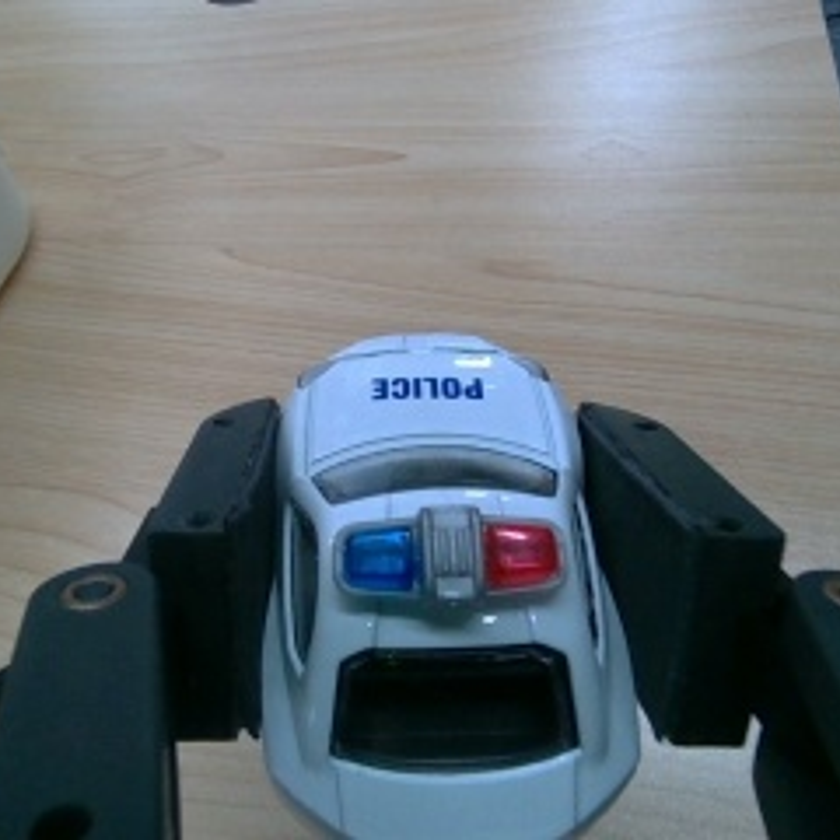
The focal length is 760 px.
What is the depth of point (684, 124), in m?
0.268
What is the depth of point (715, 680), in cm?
7.4
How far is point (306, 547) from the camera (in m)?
0.087
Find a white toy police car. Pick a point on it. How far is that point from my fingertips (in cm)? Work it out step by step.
Where the fingertips would meet: pixel (422, 463), depth: about 11.2 cm
White toy police car: pixel (449, 701), depth: about 7.8 cm
Ahead = object depth - fingertip depth = 7.8 - 11.2 = -3.4 cm
Right of the fingertips: about 0.0 cm
Down from the fingertips: about 2.2 cm
Straight-line distance = sqrt(ahead^2 + right^2 + down^2) = sqrt((-3.4)^2 + 0.0^2 + 2.2^2) = 4.0 cm
